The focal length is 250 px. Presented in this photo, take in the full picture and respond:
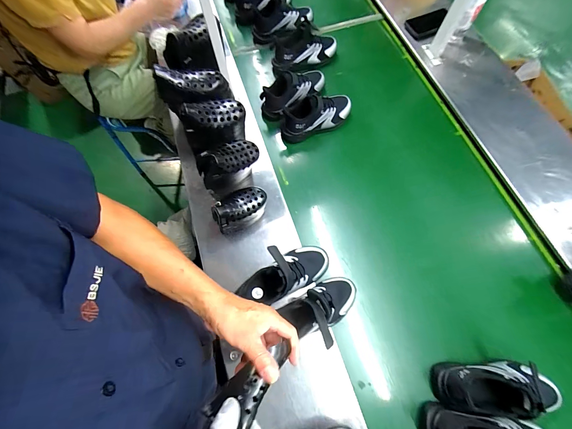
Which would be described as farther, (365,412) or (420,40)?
(420,40)

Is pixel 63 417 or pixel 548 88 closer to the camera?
pixel 63 417

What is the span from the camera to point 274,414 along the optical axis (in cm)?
49.8

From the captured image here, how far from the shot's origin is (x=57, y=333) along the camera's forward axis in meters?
0.190

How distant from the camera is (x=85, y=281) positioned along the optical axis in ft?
0.742

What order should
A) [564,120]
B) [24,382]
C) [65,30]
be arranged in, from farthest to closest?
[564,120] → [65,30] → [24,382]

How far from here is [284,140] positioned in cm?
76.1

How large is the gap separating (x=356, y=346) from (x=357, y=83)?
2.459 feet

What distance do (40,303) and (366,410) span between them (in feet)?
1.918

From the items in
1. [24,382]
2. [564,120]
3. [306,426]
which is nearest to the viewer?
[24,382]

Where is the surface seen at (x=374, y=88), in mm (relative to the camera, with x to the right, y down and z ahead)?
(276, -392, 793)

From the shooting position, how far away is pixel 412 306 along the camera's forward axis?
630mm

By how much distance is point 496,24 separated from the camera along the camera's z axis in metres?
1.828

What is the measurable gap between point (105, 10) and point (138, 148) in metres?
0.901

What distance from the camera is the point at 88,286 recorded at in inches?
8.94

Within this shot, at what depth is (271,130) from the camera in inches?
33.23

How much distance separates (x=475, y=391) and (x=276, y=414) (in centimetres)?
38.0

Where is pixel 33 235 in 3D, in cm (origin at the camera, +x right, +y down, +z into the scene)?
(-20.6, 1.7, 20.7)

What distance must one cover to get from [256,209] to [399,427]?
52.8 centimetres

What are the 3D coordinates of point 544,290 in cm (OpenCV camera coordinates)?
(60.7, 18.0, 59.8)

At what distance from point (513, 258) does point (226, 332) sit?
0.696 meters

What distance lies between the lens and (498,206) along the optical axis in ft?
2.180
